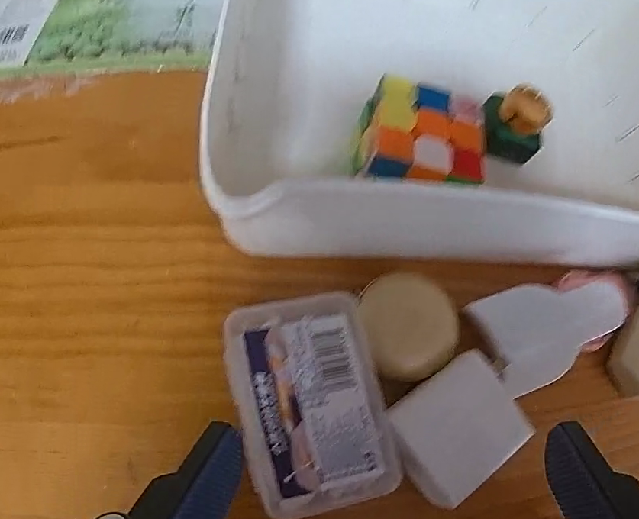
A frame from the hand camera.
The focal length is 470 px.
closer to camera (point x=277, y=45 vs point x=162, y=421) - Point x=162, y=421
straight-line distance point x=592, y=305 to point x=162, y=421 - 8.9 inches
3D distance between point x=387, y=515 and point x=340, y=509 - 0.9 inches
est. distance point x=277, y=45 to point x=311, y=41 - 1.0 inches
